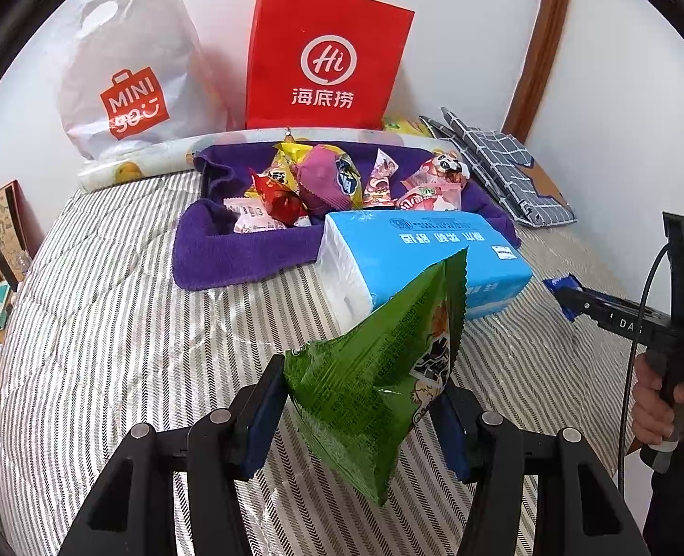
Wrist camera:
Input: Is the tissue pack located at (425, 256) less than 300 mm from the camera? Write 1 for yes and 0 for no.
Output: 1
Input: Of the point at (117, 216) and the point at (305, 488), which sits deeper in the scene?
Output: The more distant is the point at (117, 216).
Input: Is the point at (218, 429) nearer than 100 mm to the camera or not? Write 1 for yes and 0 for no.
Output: 1
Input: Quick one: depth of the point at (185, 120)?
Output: About 298 mm from the camera.
